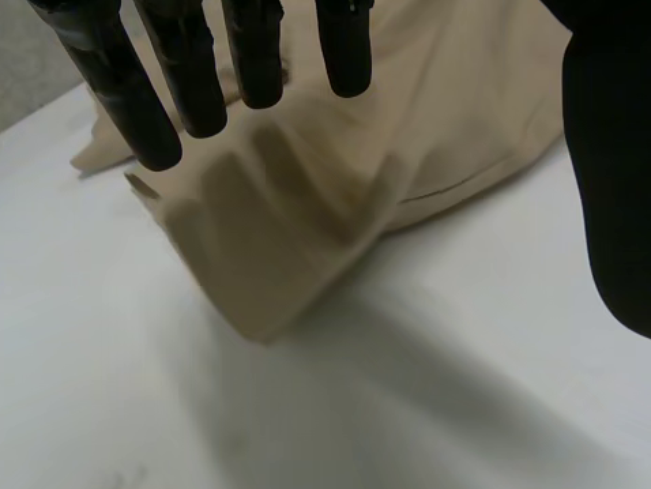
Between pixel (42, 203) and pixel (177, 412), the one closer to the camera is pixel (177, 412).
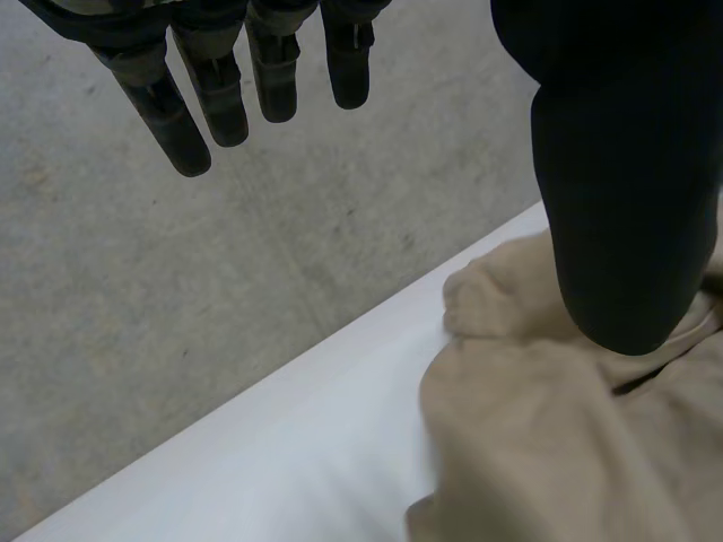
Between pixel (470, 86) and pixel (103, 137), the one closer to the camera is pixel (103, 137).
